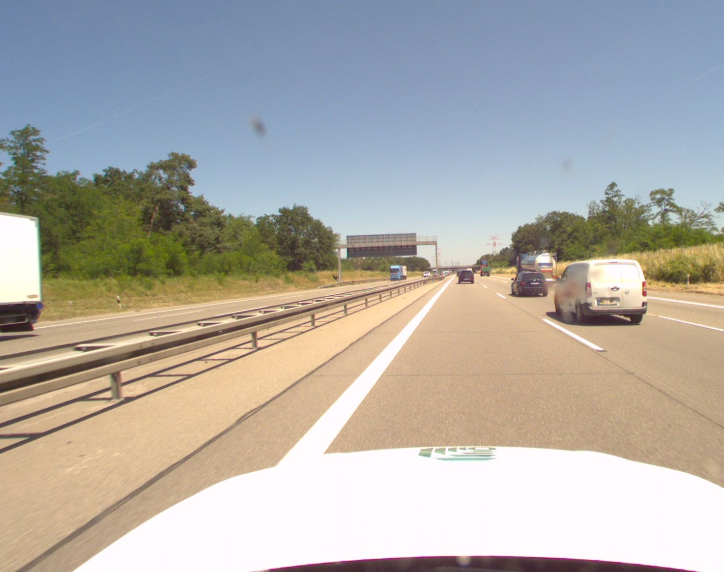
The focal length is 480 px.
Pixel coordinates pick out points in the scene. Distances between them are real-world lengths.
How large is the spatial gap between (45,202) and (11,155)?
6756 mm

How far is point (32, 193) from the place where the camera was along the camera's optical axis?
1938 inches

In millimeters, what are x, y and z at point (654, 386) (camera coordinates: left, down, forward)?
(-3786, 1292, 5600)

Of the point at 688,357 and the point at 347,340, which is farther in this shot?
the point at 347,340

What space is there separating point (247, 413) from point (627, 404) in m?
4.24

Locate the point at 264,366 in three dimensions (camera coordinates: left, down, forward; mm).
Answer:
(1525, 1316, 8506)

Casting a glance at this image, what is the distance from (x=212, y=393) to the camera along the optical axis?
6713 mm

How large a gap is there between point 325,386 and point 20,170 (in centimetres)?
6081

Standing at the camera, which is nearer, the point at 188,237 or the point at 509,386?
the point at 509,386

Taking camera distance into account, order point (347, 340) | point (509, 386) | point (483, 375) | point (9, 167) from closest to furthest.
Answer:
point (509, 386) < point (483, 375) < point (347, 340) < point (9, 167)

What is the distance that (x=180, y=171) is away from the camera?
66646mm

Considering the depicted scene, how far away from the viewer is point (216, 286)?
53140mm

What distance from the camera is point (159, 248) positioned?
5129 cm

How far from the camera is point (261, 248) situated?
82.8m

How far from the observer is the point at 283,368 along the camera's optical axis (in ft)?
26.9

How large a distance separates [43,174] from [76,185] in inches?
246

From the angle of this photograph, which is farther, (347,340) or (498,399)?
(347,340)

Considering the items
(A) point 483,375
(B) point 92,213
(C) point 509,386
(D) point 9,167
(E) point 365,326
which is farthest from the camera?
(D) point 9,167

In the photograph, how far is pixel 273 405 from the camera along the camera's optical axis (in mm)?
5988

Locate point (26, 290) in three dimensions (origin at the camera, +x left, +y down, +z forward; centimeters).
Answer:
(1067, 10, 1811)

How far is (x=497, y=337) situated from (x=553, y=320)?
438 cm

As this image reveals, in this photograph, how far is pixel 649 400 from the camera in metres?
5.10

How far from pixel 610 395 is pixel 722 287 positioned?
25.6 metres
